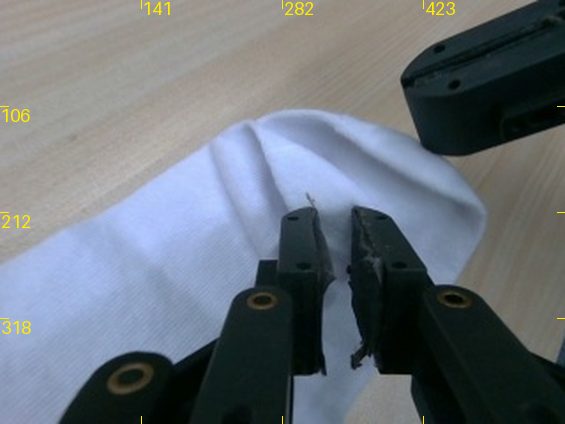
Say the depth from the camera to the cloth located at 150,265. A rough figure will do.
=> approx. 115 millimeters
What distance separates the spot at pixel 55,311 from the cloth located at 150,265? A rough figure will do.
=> approx. 26 millimeters
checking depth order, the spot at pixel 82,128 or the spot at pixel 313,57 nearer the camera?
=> the spot at pixel 82,128
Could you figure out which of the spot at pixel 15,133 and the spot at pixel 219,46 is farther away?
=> the spot at pixel 219,46
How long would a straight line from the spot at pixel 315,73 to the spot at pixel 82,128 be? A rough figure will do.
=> approx. 97 millimeters
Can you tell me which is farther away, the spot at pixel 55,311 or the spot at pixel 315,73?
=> the spot at pixel 315,73
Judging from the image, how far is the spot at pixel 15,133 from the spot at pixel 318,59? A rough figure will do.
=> approx. 121 millimeters
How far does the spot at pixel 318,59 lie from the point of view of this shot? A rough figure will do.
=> approx. 174 millimeters
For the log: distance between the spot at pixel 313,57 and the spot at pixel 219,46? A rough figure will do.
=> approx. 43 millimeters
